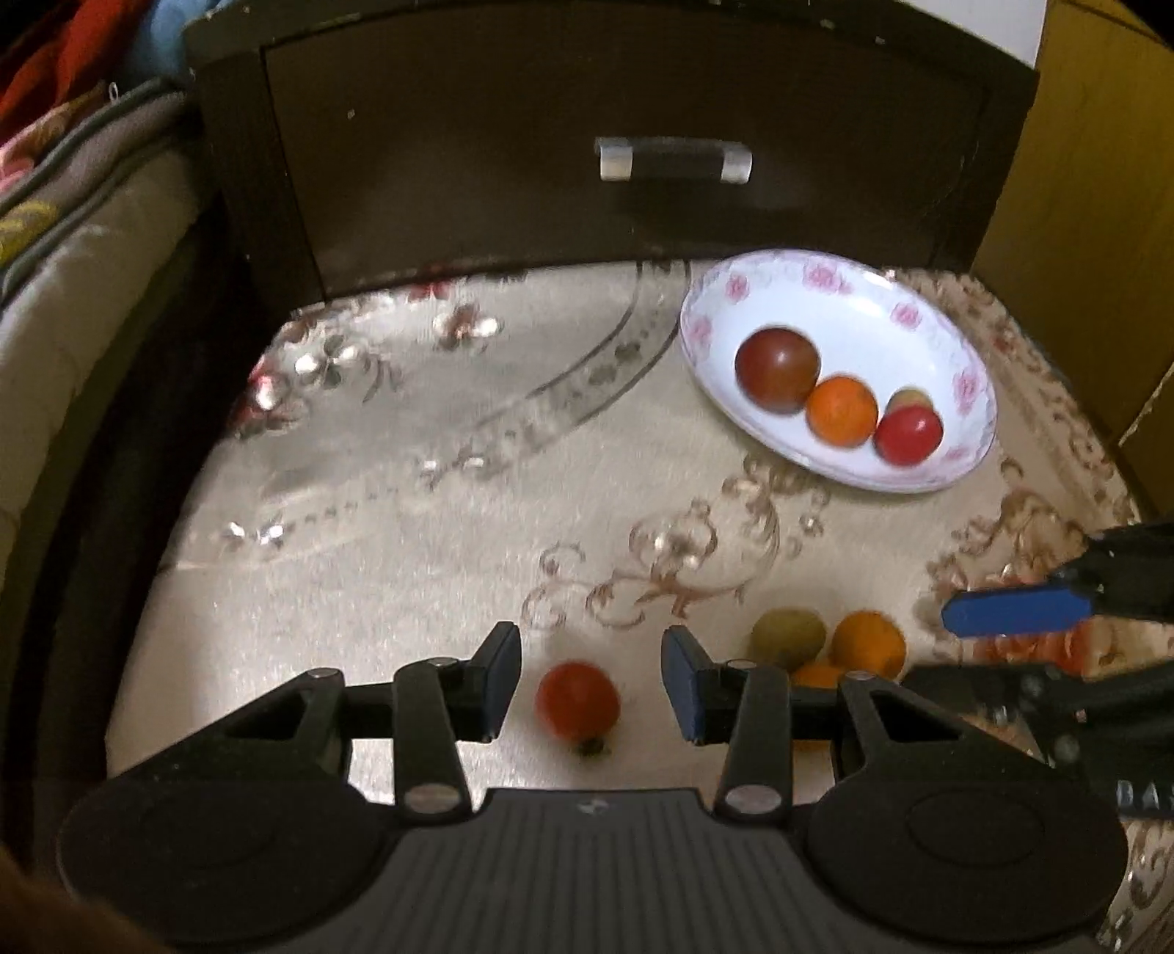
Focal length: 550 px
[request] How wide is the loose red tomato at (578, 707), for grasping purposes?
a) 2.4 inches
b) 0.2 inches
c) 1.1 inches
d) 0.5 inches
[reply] c)
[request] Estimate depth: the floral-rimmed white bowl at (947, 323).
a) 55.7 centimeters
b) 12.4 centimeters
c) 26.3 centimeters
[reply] c)
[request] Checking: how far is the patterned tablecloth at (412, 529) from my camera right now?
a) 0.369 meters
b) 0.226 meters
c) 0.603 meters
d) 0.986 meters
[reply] b)
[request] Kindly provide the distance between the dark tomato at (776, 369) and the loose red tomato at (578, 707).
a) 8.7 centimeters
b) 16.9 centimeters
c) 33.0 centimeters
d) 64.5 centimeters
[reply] b)
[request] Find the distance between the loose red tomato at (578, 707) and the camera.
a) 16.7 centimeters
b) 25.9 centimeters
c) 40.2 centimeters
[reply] a)
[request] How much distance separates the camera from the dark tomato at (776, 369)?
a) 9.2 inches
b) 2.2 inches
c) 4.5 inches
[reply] a)
